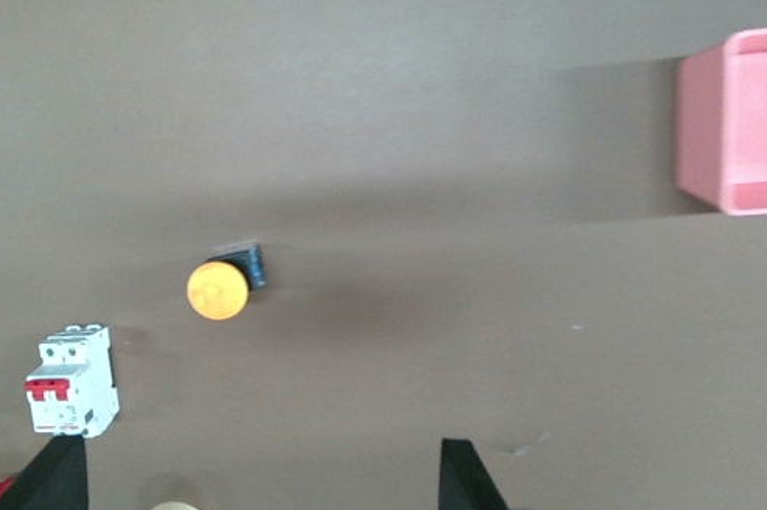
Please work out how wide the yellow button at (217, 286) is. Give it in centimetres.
about 4.0cm
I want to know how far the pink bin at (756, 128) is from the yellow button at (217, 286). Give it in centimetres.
about 39.0cm
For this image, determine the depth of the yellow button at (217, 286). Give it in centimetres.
about 39.3cm
